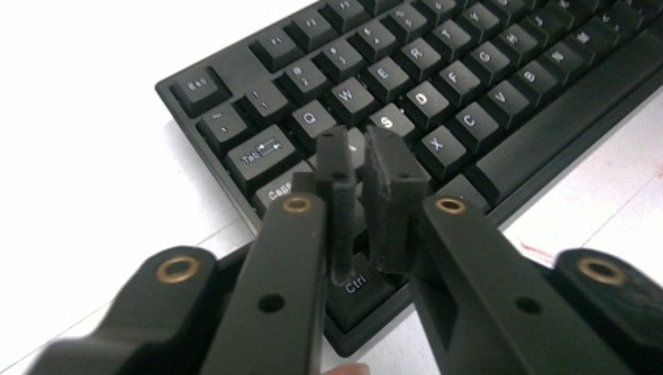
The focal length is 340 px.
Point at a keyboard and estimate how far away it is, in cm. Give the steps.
Pixel: (501, 80)
Endpoints: (175, 120), (637, 105)
Size in pixels = √((637 − 175)² + (120 − 105)²) = 462 px
Actual size ≈ 19.5 cm
Distance = focal length × actual size ÷ size in pixels = 340 × 19.5 ÷ 462 = 14.4 cm
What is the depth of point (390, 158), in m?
0.088
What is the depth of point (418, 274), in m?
0.084
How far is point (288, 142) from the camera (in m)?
0.125
